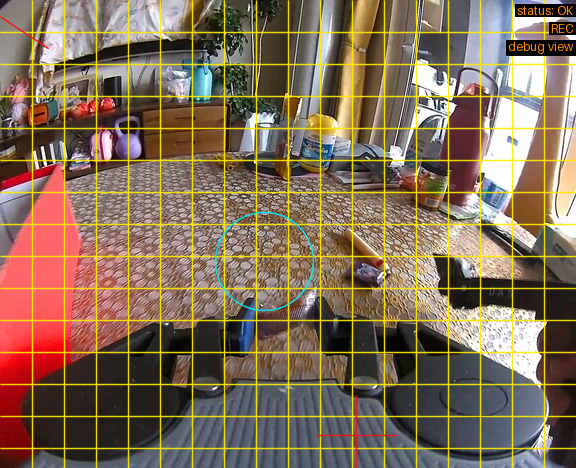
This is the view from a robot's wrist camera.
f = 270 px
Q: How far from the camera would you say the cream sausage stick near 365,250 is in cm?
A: 30.4
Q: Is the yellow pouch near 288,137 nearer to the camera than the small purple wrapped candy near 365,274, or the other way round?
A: small purple wrapped candy
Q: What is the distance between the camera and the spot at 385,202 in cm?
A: 44.7
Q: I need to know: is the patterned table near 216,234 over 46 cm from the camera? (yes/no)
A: No
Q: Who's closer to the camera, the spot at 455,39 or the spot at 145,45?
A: spot at 145,45
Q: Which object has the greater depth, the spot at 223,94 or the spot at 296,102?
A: spot at 223,94
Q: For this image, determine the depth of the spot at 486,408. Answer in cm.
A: 4.1
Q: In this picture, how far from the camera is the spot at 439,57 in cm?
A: 155.1
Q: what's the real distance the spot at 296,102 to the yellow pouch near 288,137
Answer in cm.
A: 6.3
